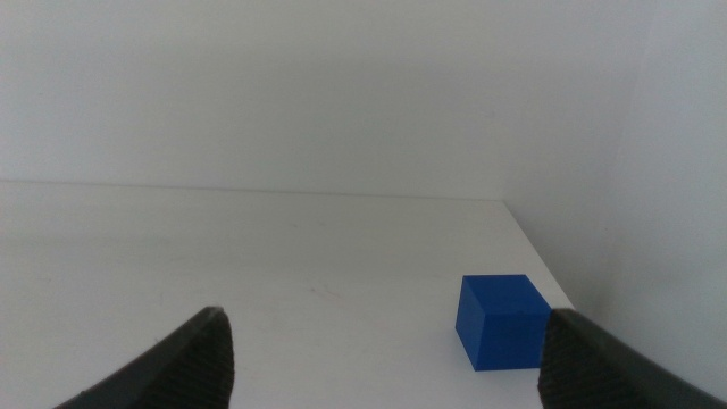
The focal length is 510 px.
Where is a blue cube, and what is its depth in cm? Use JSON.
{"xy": [499, 322], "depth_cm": 35.6}
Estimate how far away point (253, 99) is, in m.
0.619
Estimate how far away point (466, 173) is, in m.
0.662
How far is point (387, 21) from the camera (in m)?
0.585
